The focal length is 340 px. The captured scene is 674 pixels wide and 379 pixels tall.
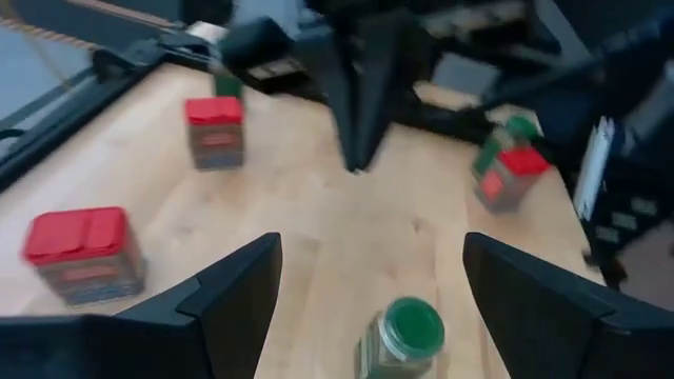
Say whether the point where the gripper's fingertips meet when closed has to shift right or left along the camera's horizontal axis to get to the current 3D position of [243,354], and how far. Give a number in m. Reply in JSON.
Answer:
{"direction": "left", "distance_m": 0.032}

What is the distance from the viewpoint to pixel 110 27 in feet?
7.36

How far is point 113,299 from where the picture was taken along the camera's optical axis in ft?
1.02

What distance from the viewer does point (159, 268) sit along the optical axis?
0.34 meters

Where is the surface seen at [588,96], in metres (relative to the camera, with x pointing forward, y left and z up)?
(0.528, -0.389, 0.151)

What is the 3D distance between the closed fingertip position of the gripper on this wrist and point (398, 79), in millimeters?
120

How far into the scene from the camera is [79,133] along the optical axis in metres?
0.44

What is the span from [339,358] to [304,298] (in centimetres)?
6.7

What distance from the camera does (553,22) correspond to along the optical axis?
917mm

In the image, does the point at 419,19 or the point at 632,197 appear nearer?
the point at 419,19

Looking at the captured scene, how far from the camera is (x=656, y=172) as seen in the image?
0.58m

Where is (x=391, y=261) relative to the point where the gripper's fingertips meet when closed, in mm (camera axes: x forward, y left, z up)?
(292, -50, -62)

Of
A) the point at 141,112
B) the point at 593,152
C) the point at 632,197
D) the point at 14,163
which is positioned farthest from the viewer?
the point at 632,197

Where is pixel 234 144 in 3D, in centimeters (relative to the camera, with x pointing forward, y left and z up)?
(42.9, 13.3, 6.1)

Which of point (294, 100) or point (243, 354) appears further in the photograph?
point (294, 100)

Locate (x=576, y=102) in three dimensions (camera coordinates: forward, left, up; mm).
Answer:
(560, -392, 150)

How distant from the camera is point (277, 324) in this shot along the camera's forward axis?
32.6 centimetres

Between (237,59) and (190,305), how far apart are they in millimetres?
197

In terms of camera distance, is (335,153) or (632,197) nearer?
(335,153)

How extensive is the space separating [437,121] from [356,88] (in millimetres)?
422

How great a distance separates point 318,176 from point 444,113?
268 mm

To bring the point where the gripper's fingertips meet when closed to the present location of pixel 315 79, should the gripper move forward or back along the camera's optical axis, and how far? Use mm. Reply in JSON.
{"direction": "forward", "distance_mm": 91}

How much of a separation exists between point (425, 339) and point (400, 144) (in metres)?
0.38

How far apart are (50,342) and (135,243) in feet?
1.02

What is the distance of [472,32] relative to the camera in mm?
198

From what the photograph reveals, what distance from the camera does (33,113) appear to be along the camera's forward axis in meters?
1.60

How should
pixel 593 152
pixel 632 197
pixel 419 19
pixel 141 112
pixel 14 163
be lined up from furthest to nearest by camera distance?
pixel 632 197
pixel 593 152
pixel 141 112
pixel 14 163
pixel 419 19
